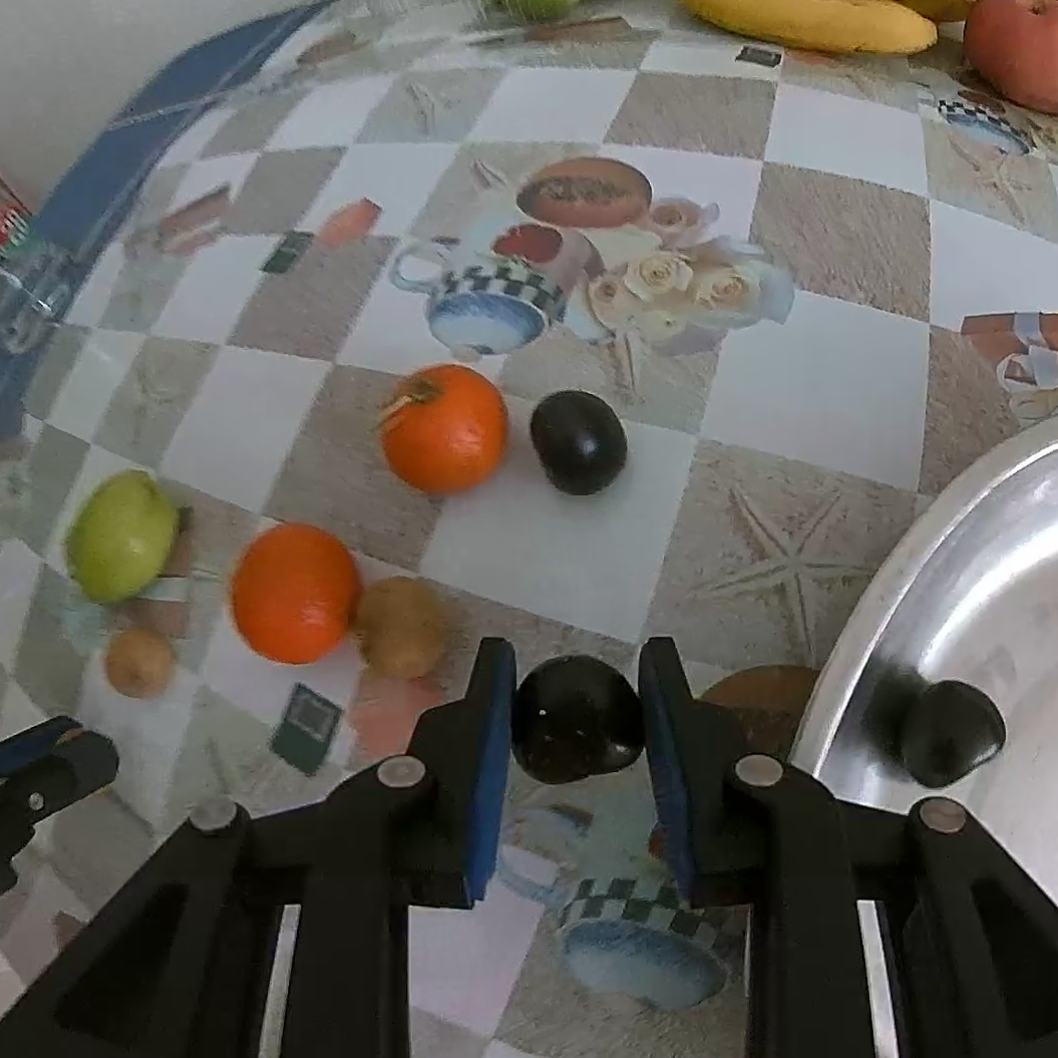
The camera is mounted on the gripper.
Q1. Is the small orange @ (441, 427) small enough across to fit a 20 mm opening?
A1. No.

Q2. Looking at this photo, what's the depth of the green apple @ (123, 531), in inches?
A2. Roughly 6.7 in.

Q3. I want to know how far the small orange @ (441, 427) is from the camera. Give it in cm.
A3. Roughly 15.8 cm.

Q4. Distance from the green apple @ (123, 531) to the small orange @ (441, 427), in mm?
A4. Roughly 123 mm.

